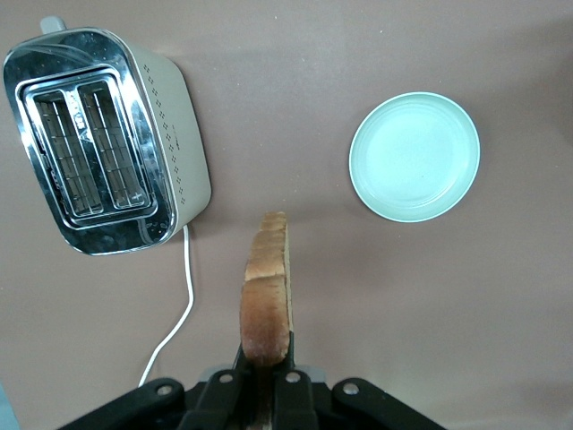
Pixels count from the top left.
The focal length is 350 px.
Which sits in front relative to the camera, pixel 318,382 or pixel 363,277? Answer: Pixel 318,382.
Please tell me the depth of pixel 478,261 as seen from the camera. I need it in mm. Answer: 596 mm.
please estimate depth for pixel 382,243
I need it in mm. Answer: 595 mm.
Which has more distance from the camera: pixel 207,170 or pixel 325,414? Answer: Pixel 207,170.
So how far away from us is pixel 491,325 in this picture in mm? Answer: 628 mm.
